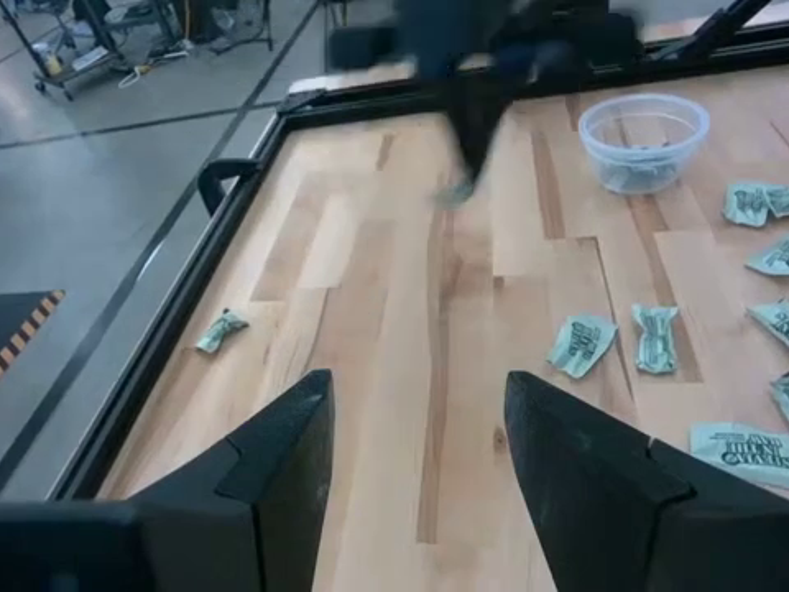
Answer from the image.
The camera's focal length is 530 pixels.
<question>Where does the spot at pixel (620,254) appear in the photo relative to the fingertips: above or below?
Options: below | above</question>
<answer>above</answer>
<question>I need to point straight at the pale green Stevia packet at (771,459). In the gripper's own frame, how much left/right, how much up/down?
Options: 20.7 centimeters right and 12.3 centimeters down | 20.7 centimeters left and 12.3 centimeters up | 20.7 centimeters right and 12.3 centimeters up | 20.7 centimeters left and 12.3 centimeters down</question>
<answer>20.7 centimeters right and 12.3 centimeters down</answer>
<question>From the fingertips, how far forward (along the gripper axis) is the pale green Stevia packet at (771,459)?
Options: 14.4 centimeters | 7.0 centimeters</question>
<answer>14.4 centimeters</answer>
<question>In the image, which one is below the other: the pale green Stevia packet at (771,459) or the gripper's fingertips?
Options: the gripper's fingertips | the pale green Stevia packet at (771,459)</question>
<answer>the pale green Stevia packet at (771,459)</answer>
